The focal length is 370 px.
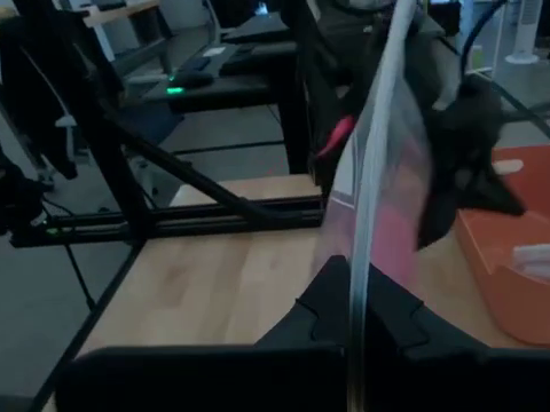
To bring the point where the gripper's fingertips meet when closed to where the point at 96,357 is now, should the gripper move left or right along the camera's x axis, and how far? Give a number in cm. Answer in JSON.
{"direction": "left", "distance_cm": 3.8}

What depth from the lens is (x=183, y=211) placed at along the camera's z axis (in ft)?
2.403

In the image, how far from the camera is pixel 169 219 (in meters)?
0.733

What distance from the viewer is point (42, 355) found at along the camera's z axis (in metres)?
1.571

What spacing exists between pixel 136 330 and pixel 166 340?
0.054 metres

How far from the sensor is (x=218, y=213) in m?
0.711

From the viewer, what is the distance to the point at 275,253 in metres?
0.612

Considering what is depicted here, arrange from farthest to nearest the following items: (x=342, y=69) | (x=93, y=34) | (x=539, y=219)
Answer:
(x=93, y=34), (x=539, y=219), (x=342, y=69)

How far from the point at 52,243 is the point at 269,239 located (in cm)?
44.3

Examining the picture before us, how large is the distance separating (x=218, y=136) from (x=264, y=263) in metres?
2.596

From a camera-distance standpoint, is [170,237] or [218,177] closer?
[170,237]

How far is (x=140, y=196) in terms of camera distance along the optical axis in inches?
26.84

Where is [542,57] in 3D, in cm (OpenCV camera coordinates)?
(250.5, -139.5, 323.4)

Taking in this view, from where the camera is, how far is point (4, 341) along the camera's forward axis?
5.492ft

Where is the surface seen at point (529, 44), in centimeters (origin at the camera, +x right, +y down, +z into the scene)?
(232.7, -148.6, 316.6)

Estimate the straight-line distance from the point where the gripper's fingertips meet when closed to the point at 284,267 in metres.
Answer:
0.482

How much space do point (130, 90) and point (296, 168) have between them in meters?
1.782

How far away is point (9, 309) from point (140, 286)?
1.631 meters

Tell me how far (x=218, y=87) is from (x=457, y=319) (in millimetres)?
804

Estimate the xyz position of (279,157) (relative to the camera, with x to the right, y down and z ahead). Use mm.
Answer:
(34, -337, 2589)

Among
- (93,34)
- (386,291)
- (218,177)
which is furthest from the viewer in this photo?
(218,177)

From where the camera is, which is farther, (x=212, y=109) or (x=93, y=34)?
(x=93, y=34)

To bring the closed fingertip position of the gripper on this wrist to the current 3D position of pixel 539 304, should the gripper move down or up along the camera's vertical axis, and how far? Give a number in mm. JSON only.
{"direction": "down", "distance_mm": 81}

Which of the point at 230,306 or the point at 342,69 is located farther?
the point at 230,306

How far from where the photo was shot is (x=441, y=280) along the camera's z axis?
1.627 ft

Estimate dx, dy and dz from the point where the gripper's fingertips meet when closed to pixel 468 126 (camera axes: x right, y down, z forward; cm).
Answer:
(14.3, -8.7, 19.5)

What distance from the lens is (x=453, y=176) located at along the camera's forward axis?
12.81 inches
